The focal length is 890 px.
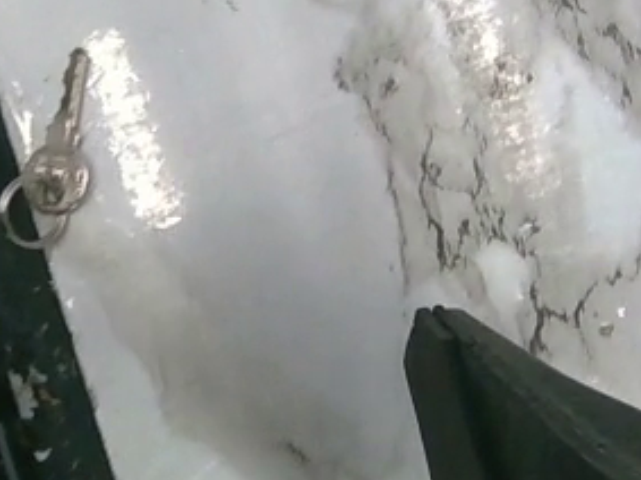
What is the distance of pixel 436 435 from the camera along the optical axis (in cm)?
14.4

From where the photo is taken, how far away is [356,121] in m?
0.180

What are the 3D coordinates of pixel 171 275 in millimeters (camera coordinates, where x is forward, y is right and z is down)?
(185, -32, 7)

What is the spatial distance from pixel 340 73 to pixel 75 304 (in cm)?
7.4

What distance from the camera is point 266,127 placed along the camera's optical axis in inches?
7.14

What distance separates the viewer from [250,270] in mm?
184

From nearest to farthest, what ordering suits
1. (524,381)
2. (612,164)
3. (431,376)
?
1. (524,381)
2. (431,376)
3. (612,164)

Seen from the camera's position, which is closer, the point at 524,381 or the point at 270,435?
the point at 524,381

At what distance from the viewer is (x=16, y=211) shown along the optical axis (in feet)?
0.614

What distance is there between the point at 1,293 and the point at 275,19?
8.5cm

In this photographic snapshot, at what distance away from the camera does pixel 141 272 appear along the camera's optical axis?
185 mm

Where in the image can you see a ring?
(26, 234)

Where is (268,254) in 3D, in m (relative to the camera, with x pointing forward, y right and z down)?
(0.183, -0.011, 0.003)

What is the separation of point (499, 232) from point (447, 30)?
4.1 cm

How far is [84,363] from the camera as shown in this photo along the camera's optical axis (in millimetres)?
188

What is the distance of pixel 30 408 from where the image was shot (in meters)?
0.195

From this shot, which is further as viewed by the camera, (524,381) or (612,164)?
(612,164)

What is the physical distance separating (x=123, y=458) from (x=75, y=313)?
33 millimetres
